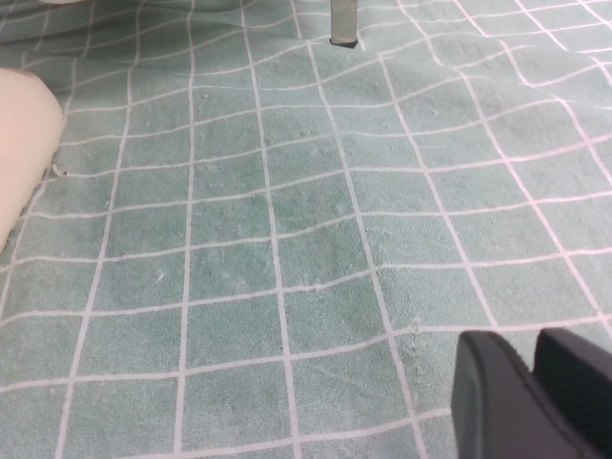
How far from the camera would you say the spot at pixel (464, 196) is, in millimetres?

350 mm

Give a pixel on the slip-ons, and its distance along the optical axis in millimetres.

Can't see any slip-ons

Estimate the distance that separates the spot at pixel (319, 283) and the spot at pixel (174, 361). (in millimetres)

84 mm

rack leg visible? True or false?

True

